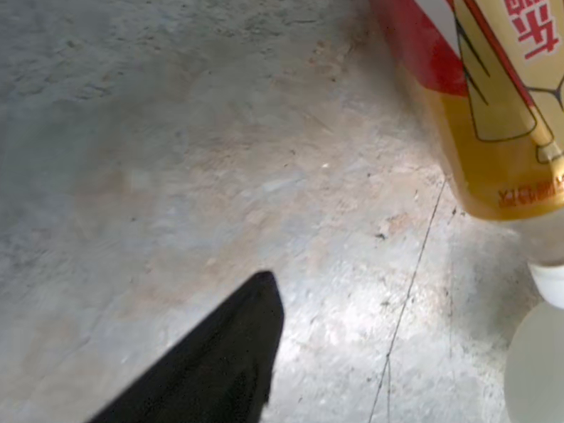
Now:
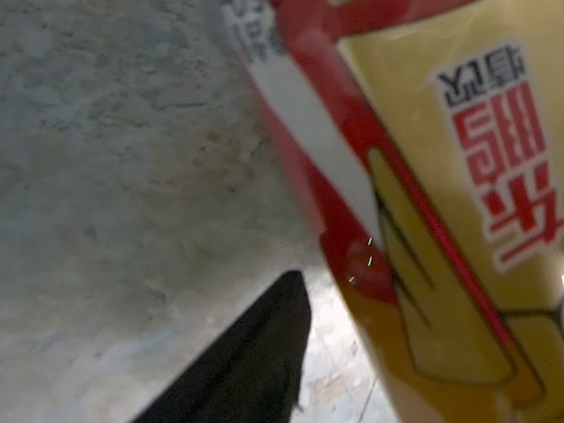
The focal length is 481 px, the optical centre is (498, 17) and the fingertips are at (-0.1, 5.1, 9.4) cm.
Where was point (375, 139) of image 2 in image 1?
out of view
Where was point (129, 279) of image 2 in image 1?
[272, 138]
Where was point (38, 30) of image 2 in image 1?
out of view
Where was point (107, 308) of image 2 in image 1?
[260, 157]
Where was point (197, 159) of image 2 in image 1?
[311, 58]
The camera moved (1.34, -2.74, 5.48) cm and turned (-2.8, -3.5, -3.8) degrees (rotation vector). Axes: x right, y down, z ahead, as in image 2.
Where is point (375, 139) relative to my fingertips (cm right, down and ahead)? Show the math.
Same point in image 1: out of view, so can't triangulate
Estimated depth ≈ 6.1 cm
Right of the camera ≈ -1.6 cm
Down from the camera ≈ 1.4 cm
From the fingertips = (right, down, depth) - fingertips = (-1.6, 1.4, 6.1) - (-0.1, 5.1, 9.4) = (-1.5, -3.7, -3.3) cm
If I closed now, would that point be between the fingertips? no
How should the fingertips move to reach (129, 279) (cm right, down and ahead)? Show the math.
Same point in image 1: (272, 138)
Lens distortion: small
With the camera's turn undone = (272, 138) rotated by (2.8, 3.5, 3.8) degrees = (303, 97)
Shift in y = 97 - 279 = -182 px
Pixels from centre = 97 - 17 = 80 px
Depth = (focal length × move down - pixels from centre × move ahead) / shift = (481 × (-2.74) - 80 × 5.48) / (-182) = (-1317.94 - 438.4) / (-182) = -1756.34 / (-182) = 9.7 cm
Right of the camera ≈ -7.4 cm
Down from the camera ≈ 4.9 cm
From the fingertips = (right, down, depth) - fingertips = (-7.4, 4.9, 9.7) - (-0.1, 5.1, 9.4) = (-7.3, -0.2, 0.3) cm
If I closed now, would that point be between the fingertips? no
